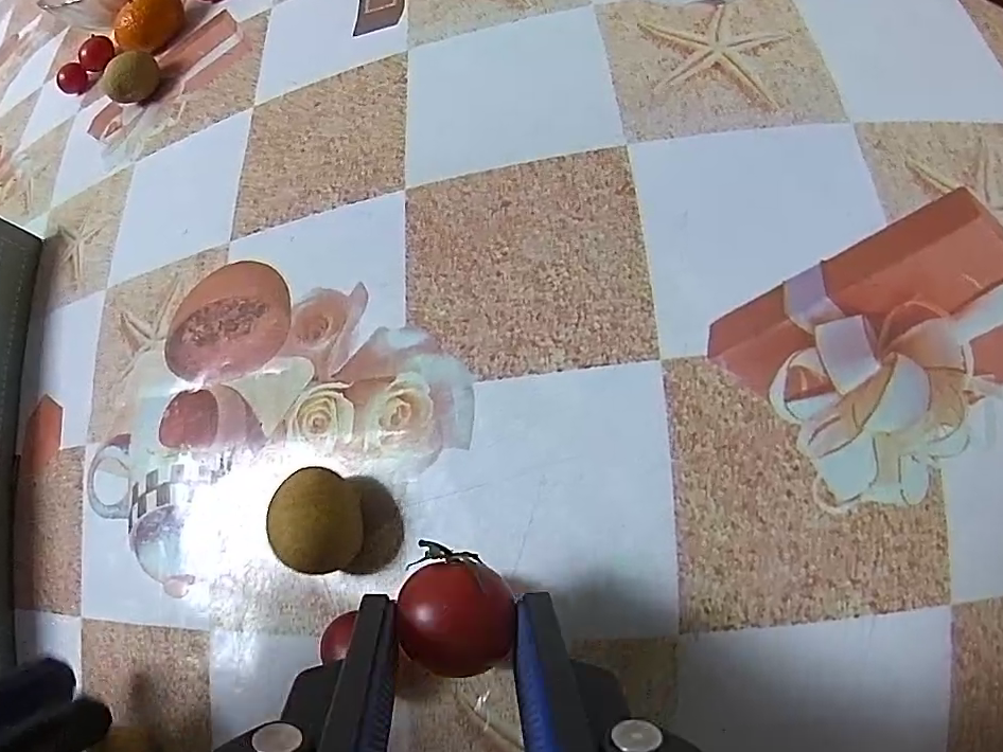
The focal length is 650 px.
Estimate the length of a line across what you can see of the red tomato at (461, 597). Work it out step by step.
Actual size: about 2.4 cm
Opposite edges: (436, 675), (475, 554)
Apparent size = sqrt((475 - 436)^2 + (675 - 554)^2) = 127 px
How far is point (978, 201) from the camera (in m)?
0.121
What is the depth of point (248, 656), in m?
0.174
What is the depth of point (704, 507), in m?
0.138
